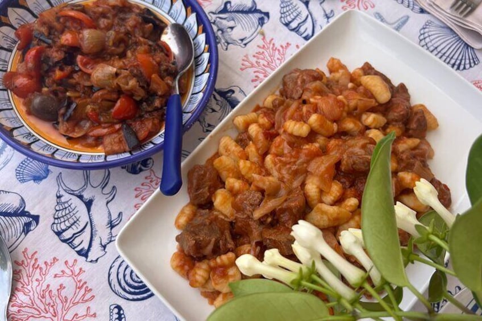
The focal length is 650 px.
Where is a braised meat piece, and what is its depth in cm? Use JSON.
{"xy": [206, 236], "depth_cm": 56.0}
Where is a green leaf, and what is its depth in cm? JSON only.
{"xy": [382, 216], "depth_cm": 38.0}
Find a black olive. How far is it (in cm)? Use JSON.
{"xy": [45, 107], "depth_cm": 60.4}
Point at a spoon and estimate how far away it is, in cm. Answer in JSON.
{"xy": [175, 108], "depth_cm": 58.5}
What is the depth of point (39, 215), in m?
0.624
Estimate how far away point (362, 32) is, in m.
0.674
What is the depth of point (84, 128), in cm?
61.2
